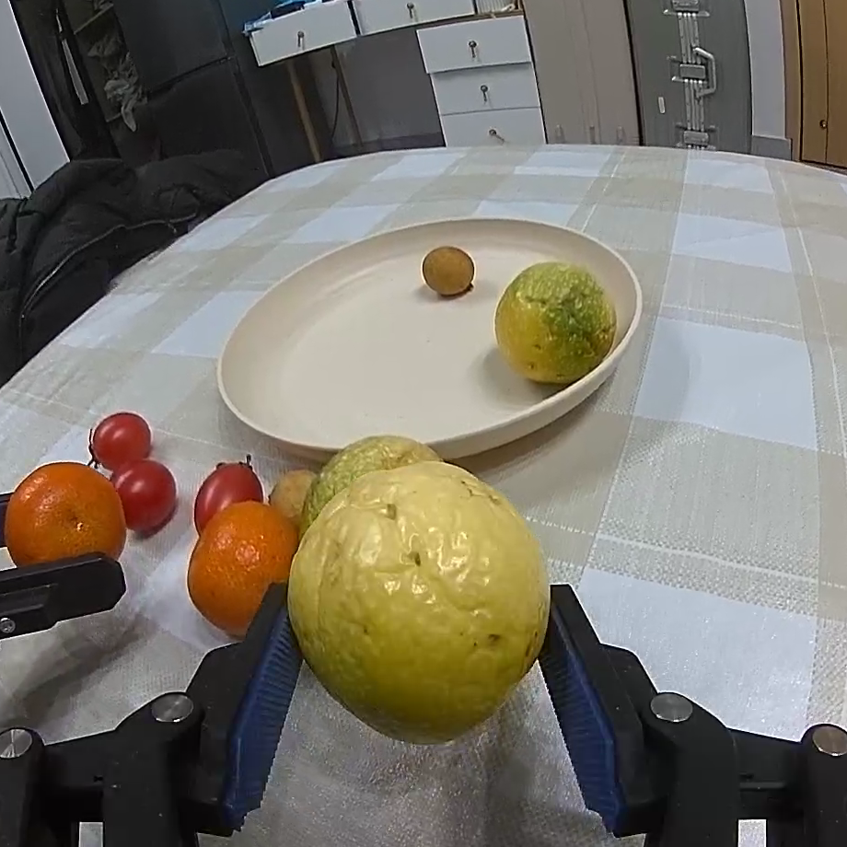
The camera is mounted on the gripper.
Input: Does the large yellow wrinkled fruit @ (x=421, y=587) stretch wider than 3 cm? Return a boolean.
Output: true
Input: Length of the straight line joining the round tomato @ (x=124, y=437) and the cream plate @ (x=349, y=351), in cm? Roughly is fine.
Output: roughly 13 cm
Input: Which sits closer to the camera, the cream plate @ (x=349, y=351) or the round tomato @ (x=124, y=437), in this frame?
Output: the round tomato
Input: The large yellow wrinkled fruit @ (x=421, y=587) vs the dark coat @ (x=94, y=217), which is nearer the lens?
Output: the large yellow wrinkled fruit
